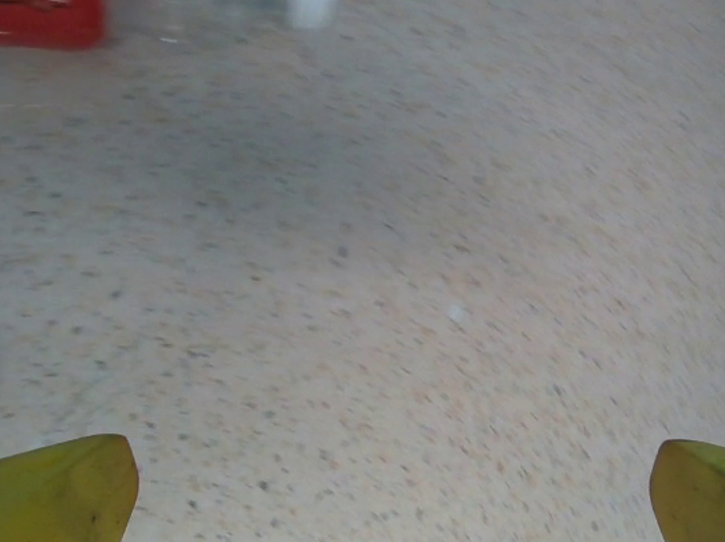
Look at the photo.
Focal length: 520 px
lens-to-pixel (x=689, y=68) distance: 34.0 cm.
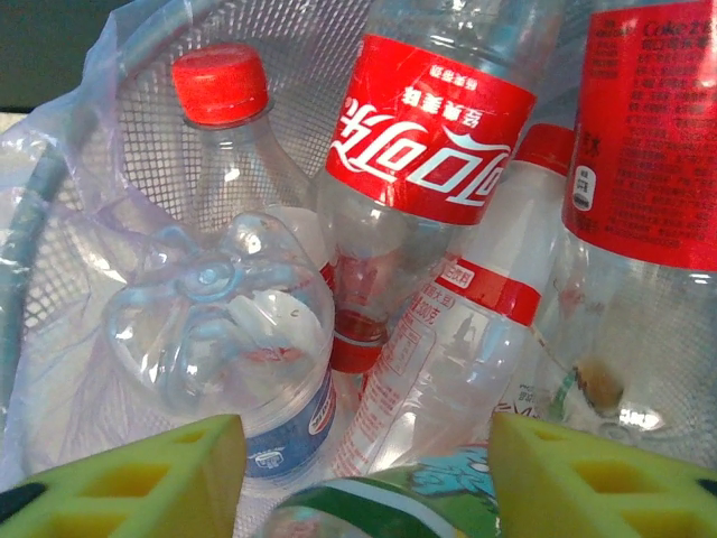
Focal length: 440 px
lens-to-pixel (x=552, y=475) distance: 6.6 cm.
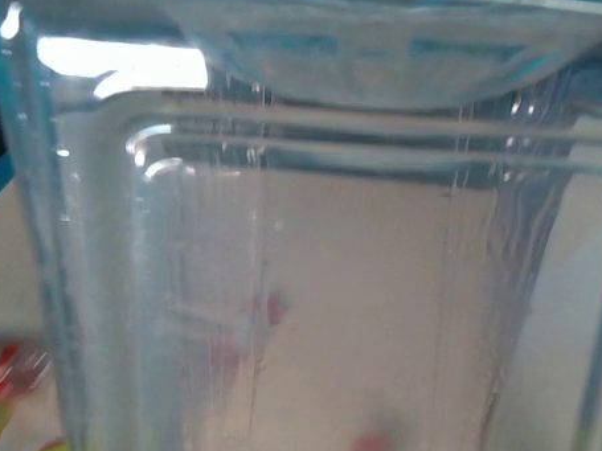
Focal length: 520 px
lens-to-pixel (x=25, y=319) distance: 62.2 cm.
